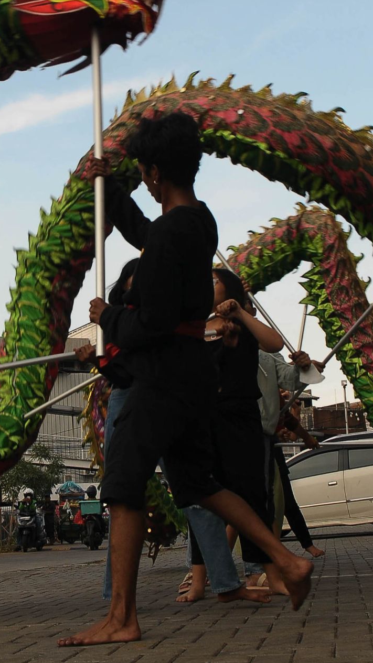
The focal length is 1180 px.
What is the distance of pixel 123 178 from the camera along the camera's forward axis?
791 cm

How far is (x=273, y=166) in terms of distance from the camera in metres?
7.13

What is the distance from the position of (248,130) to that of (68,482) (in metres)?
44.0

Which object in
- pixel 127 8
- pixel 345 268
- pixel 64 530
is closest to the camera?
pixel 127 8

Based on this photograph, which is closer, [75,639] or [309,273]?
[75,639]

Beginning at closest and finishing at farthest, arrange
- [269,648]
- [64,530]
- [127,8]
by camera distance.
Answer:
[269,648] → [127,8] → [64,530]

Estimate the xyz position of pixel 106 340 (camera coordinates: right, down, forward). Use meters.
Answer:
(-0.34, 0.04, 5.05)

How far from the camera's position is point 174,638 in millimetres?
4844

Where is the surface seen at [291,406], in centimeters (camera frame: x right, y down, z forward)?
(85, 61, 953)

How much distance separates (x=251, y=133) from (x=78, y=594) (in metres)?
3.59

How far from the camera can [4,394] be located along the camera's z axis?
272 inches

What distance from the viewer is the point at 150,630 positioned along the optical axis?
17.1 feet

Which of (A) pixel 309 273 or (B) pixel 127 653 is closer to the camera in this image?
(B) pixel 127 653

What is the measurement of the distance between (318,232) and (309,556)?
12.2 ft

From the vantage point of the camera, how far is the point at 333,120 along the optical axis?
7.51 metres

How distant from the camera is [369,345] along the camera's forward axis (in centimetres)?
1070

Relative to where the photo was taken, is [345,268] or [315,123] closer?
[315,123]

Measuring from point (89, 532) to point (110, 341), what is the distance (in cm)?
2409

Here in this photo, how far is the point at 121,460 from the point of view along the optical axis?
4.65m

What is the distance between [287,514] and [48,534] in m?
26.8

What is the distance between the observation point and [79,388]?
772 cm

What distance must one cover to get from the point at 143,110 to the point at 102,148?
2.14 m

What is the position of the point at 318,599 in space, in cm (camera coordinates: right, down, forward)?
(71, 144, 638)
